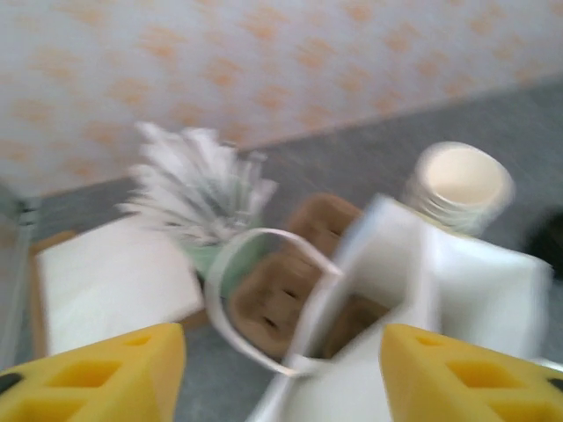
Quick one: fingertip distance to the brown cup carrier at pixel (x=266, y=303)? About 0.361 metres.
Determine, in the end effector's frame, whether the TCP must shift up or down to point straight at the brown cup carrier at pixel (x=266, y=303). Down.
